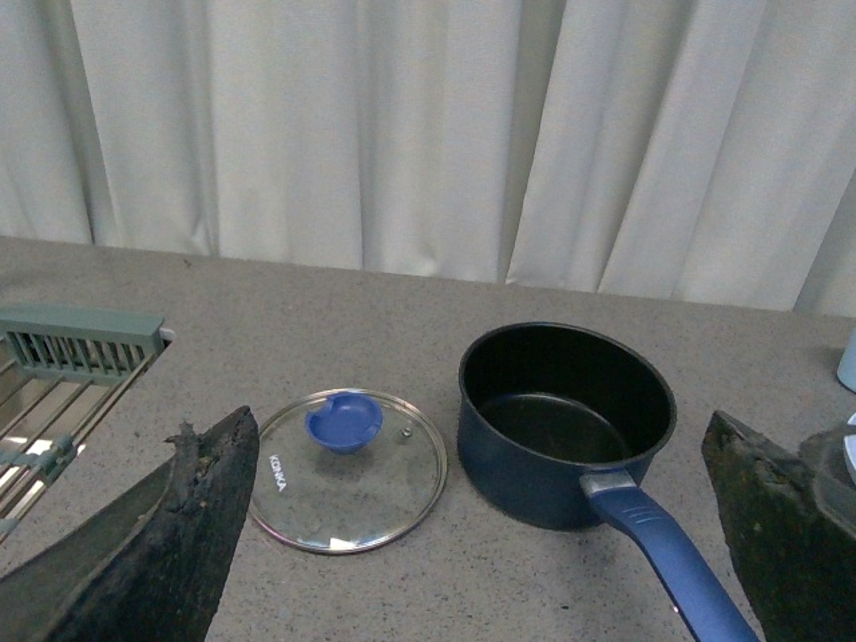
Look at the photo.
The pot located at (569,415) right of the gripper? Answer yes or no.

yes

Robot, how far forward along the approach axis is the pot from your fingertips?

0.320m

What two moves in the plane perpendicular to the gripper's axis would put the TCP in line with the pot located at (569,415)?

right by 0.125m; down by 0.257m

